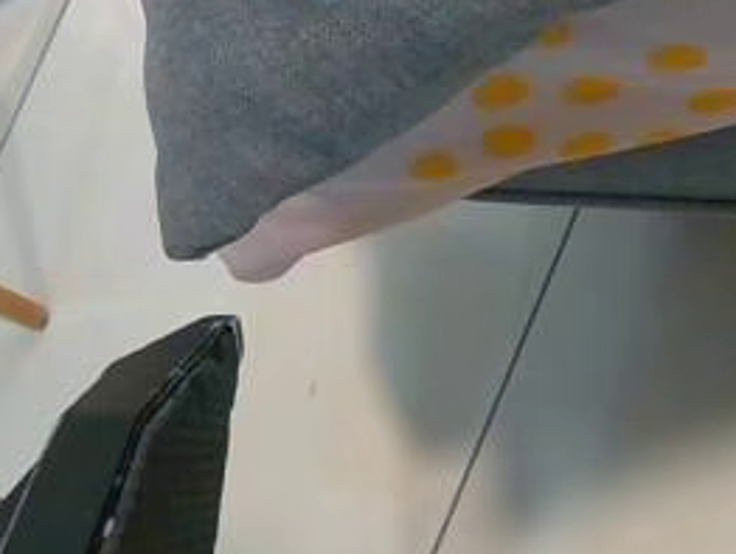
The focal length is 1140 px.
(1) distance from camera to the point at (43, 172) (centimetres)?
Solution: 110.2 centimetres or so.
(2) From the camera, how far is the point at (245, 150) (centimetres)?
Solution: 21.7 centimetres or so.
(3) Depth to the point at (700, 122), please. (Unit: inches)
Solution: I'd say 12.7 inches.
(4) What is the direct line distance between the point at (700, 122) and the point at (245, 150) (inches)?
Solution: Somewhere around 6.4 inches.
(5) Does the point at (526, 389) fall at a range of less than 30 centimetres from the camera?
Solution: Nope
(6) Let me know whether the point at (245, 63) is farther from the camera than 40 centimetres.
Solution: Nope
